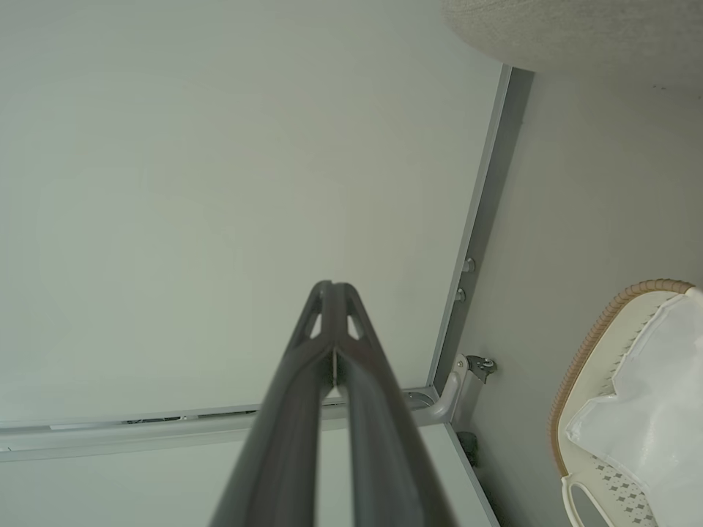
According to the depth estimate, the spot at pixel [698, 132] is 0.422 meters from the camera.
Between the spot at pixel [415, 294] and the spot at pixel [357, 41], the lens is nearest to the spot at pixel [357, 41].
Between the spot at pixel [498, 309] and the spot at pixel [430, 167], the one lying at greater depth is the spot at pixel [498, 309].
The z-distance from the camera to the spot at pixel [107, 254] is 0.659 meters.
